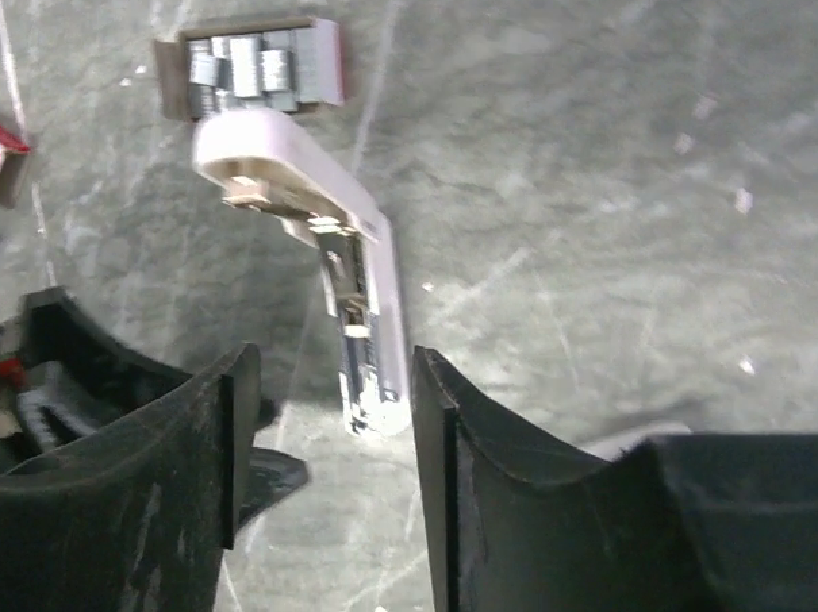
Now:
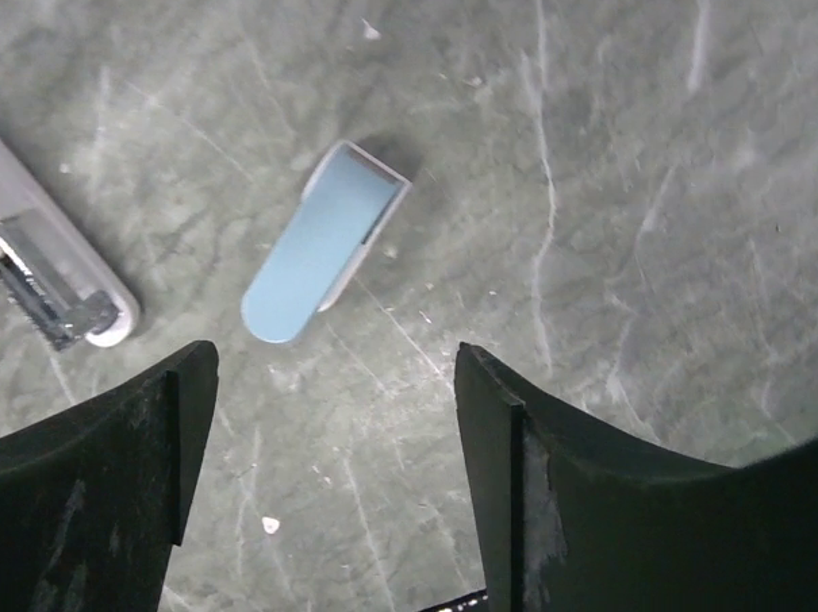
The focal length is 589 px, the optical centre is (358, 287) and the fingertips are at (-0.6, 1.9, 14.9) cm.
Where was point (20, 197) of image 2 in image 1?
[388, 294]
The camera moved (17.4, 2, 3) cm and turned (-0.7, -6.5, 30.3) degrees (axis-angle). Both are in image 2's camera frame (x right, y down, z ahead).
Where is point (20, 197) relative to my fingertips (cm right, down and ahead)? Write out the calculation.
In image 1: (388, 294)
Lens distortion: small
Without the rotation = (388, 294) rotated by (0.7, 6.5, -30.3) degrees = (450, 253)
Disparity in x = 450 - 20 = 430 px
Pixels from centre = 450 - 358 = 92 px
Depth = (focal length × move right - pixels from centre × move ahead) / disparity = (589 × 17.4 - 92 × 3) / 430 = (10248.6 - 276) / 430 = 9972.6 / 430 = 23.2 cm
Right of the camera ≈ -13.5 cm
Down from the camera ≈ -3.6 cm
Offset = (right, down, depth) - fingertips = (-13.5, -3.6, 23.2) - (-0.6, 1.9, 14.9) = (-12.9, -5.5, 8.3) cm
Between the fingers? no
